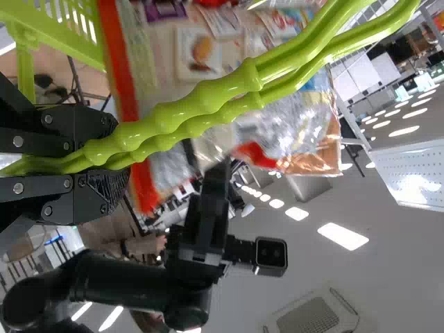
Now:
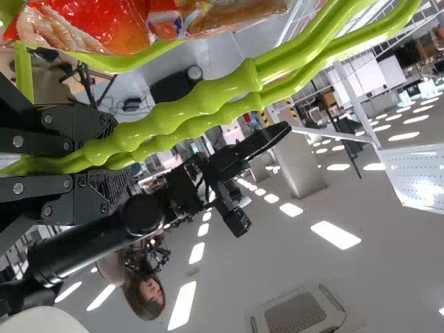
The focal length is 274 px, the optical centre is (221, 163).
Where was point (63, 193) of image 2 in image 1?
on the gripper
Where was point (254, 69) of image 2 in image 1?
moved
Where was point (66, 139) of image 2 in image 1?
on the gripper
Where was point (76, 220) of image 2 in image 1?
on the gripper
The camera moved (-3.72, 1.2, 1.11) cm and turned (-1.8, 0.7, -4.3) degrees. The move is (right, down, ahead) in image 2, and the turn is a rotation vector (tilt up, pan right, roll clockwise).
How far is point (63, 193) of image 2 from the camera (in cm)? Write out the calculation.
In image 1: it moves with the camera, so can't triangulate
Estimated depth: about 15.5 cm
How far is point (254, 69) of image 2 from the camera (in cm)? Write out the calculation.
In image 1: it moved, so can't triangulate
Estimated depth: about 12.2 cm
